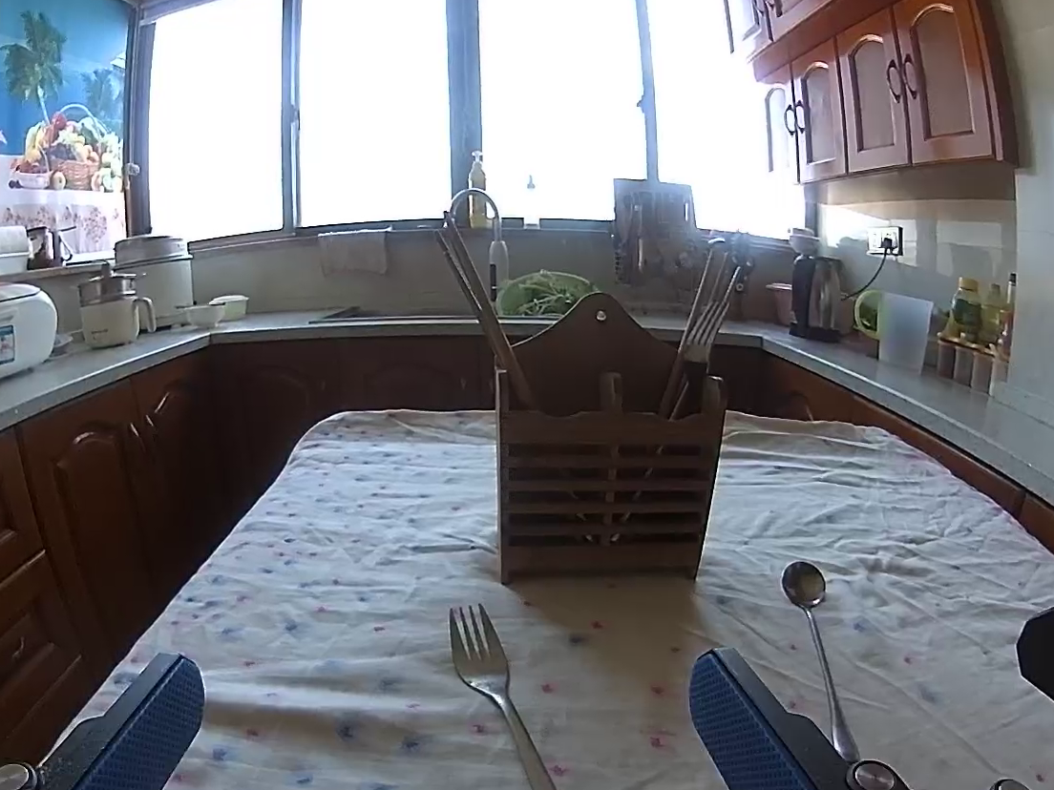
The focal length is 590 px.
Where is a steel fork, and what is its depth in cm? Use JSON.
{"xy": [478, 652], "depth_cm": 31.3}
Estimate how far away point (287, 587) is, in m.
0.38
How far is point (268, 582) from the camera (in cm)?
38.6
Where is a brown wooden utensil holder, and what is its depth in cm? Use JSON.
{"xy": [600, 488], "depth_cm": 36.0}
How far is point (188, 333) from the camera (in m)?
1.44
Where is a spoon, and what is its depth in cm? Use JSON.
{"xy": [802, 579], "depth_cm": 34.6}
